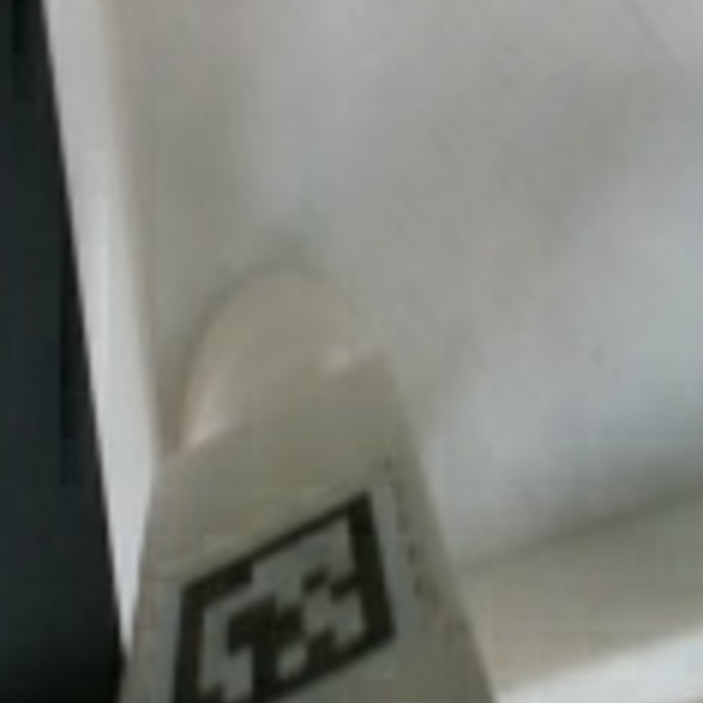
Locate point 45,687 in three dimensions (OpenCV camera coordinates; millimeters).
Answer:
(-52, 32, 158)

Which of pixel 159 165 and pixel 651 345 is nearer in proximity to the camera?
pixel 159 165

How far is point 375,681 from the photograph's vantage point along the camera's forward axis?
7.6 centimetres

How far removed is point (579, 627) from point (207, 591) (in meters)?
0.07

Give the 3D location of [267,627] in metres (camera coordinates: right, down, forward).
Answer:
(-0.008, 0.014, 0.087)

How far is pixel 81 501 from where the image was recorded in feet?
0.50

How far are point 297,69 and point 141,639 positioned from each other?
69 millimetres

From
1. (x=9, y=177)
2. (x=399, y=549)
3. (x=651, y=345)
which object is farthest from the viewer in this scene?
(x=651, y=345)

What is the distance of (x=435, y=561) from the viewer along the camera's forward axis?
85mm

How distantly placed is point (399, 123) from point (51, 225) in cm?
5.5

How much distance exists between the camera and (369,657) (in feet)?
0.26

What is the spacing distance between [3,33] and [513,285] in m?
0.08

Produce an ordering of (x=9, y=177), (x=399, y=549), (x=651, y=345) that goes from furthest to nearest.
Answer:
1. (x=651, y=345)
2. (x=9, y=177)
3. (x=399, y=549)

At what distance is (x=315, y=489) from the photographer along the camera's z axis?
103mm

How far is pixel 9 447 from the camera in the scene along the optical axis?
150 mm

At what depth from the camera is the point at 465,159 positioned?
15.4 cm

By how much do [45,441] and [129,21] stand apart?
4.1cm

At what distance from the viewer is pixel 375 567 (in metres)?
0.09

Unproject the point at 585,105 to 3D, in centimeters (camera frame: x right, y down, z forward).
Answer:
(3.8, -2.2, 15.7)

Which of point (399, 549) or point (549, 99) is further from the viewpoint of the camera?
point (549, 99)

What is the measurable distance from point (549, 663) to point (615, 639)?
1.1 centimetres

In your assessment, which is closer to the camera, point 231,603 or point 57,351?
point 231,603

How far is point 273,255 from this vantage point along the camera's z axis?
0.495 feet
